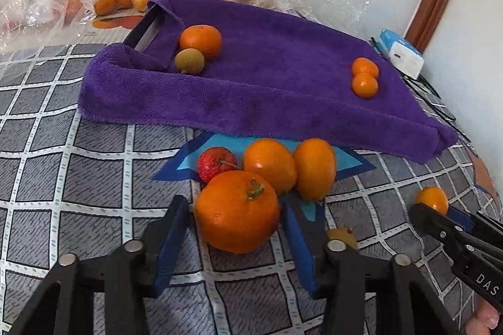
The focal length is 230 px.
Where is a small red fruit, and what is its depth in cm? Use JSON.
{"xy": [216, 159], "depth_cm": 13.2}
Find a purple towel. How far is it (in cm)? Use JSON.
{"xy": [279, 79], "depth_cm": 22.5}
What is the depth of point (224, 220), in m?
0.10
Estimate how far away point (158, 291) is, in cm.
6.2
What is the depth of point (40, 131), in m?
0.13
